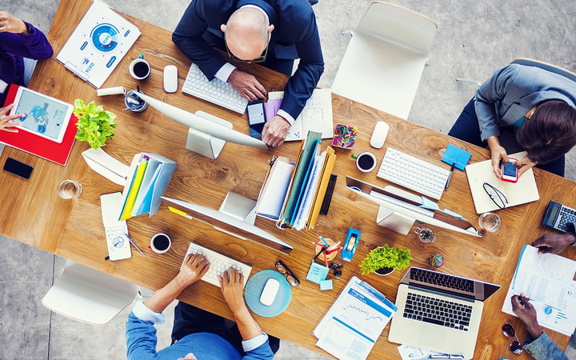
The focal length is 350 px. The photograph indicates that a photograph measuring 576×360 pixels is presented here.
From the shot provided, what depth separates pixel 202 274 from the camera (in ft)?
5.29

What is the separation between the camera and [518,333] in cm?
168

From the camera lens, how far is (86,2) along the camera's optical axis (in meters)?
1.68

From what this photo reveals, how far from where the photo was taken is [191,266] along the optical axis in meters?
1.59

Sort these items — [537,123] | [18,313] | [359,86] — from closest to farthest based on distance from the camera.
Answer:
[537,123] < [359,86] < [18,313]

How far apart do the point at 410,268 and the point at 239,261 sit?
2.64ft

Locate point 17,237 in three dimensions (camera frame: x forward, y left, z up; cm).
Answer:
(163, 127, -27)

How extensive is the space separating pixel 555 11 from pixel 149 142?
126 inches

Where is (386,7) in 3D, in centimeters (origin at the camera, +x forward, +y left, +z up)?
(184, -52, 91)

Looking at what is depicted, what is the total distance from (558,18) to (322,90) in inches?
92.6

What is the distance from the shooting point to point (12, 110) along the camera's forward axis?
159cm

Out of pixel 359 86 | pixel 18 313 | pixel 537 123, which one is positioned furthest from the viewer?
pixel 18 313

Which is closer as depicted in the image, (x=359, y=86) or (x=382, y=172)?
(x=382, y=172)

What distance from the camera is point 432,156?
1.70 m

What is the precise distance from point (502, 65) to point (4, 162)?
10.8 feet

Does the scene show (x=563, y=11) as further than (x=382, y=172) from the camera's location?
Yes

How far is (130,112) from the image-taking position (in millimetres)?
1681

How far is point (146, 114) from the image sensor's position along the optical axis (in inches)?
66.2

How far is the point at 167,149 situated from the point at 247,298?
80cm

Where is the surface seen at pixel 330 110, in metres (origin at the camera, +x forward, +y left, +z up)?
(1.71, -0.21, 0.34)

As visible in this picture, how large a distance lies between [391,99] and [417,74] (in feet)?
0.72

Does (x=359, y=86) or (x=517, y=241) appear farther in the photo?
(x=359, y=86)

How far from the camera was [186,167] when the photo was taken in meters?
1.67
